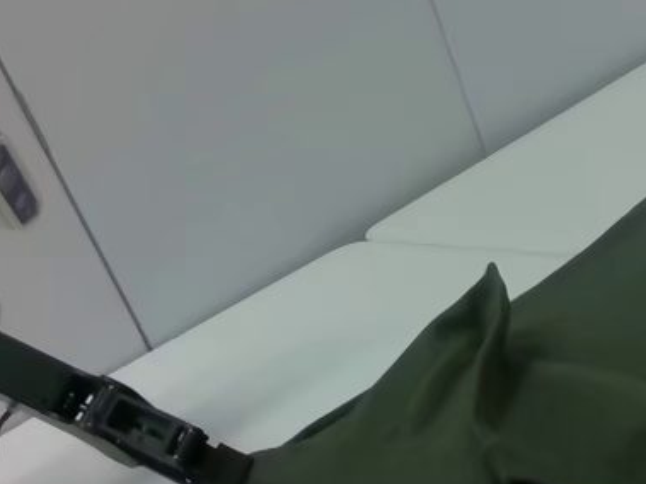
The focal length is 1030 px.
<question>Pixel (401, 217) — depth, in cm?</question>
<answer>Pixel (401, 217) sits 93.5 cm from the camera.</answer>
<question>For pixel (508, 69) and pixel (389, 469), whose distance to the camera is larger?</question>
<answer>Looking at pixel (508, 69) and pixel (389, 469), the one further back is pixel (508, 69).</answer>
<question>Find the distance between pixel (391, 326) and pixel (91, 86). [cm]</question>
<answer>Taking depth into account, pixel (391, 326) and pixel (91, 86) are 32.1 cm apart.</answer>
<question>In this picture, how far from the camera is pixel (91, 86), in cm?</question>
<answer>The distance from the camera to pixel (91, 86) is 83.6 cm.</answer>
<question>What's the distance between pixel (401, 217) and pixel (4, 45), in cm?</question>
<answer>The distance of pixel (401, 217) from pixel (4, 45) is about 35.4 cm.</answer>
